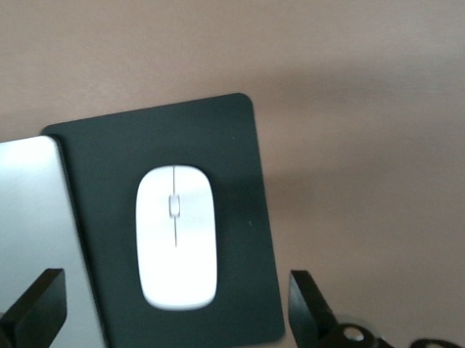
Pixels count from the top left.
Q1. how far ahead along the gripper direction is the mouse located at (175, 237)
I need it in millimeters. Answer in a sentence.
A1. The forward distance from the fingertips along the gripper's pointing direction to the mouse located at (175, 237) is 114 millimeters.

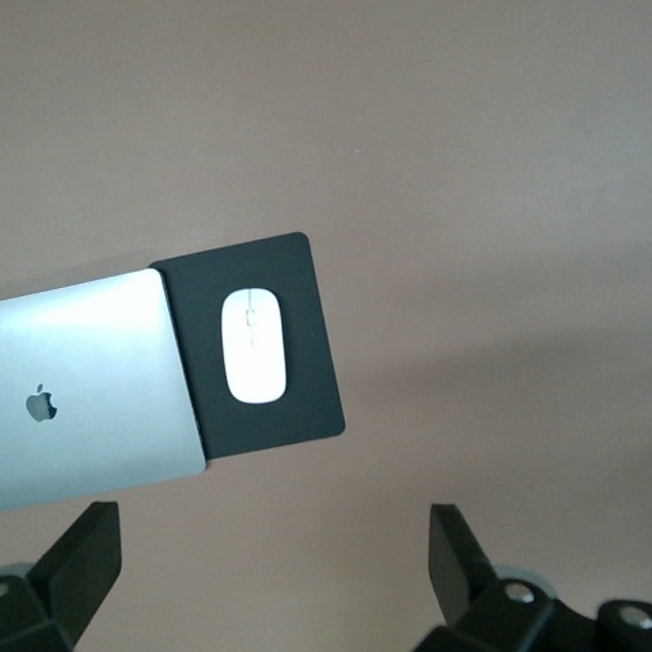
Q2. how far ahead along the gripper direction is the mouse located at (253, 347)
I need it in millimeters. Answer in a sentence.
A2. The forward distance from the fingertips along the gripper's pointing direction to the mouse located at (253, 347) is 347 millimeters.

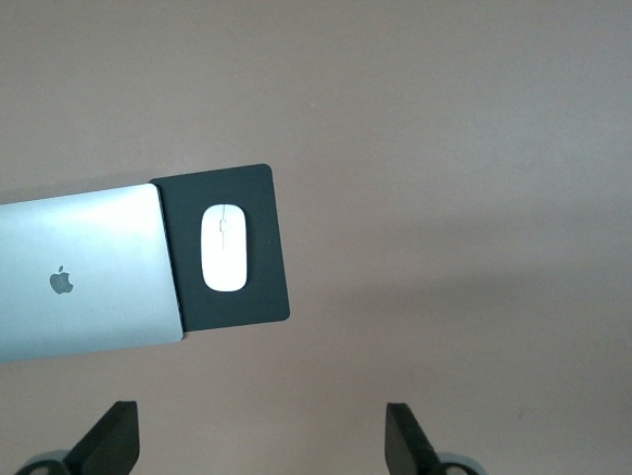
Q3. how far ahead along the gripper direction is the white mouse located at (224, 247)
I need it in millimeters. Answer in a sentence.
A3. The forward distance from the fingertips along the gripper's pointing direction to the white mouse located at (224, 247) is 379 millimeters.

